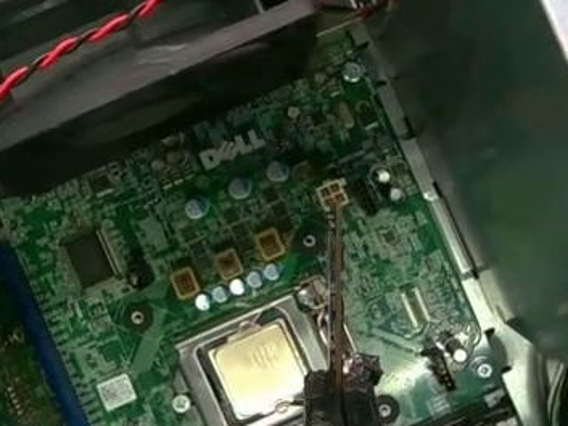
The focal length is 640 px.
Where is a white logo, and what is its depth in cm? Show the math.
Location: (242, 145)
Opposite edges: (202, 162), (260, 137)
Span in the image = √((260 - 202)² + (162 - 137)²) = 63 px
Physical span ≈ 2.5 cm
Distance = focal length · physical span / span in the image = 640 · 2.5 / 63 = 25.4 cm
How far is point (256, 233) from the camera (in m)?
0.25
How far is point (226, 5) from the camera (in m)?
0.12
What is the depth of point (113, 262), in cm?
25.3
